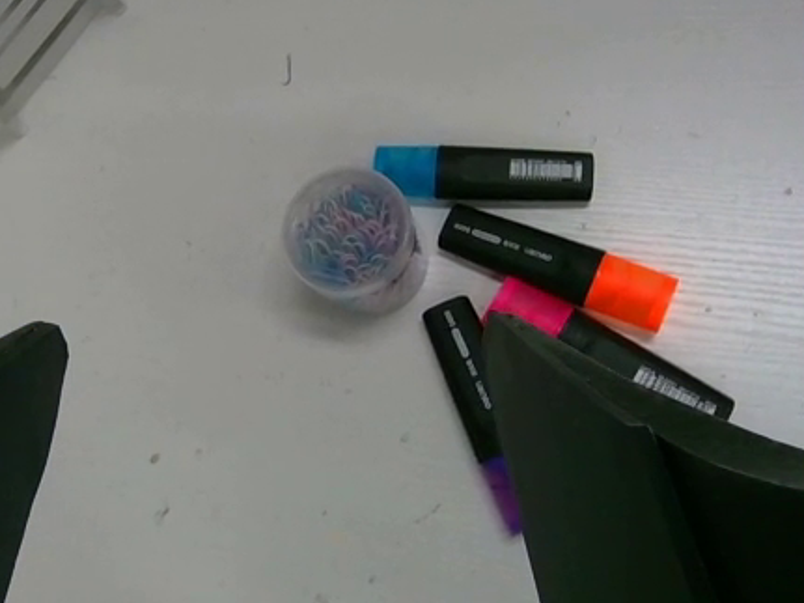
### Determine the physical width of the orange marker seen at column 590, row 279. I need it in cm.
2.5 centimeters.

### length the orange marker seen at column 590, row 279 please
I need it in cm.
10.3 centimeters.

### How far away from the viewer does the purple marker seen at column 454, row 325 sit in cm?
34.1 centimeters.

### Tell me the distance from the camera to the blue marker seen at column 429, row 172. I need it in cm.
36.3 centimeters.

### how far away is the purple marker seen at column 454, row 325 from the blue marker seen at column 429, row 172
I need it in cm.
7.6 centimeters.

